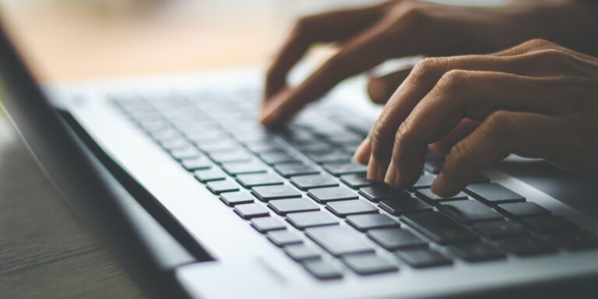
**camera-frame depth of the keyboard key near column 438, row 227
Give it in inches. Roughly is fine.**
The camera is 14 inches from the keyboard key near column 438, row 227.

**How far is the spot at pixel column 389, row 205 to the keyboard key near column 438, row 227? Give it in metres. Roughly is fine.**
Around 0.03 metres, point to point.

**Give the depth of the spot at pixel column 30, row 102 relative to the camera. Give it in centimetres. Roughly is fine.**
Roughly 29 centimetres.

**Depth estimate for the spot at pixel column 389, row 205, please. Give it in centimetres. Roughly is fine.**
I'd say 37 centimetres.

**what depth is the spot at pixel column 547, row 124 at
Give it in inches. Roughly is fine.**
Estimated at 14 inches.

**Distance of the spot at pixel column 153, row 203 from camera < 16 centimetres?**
No.

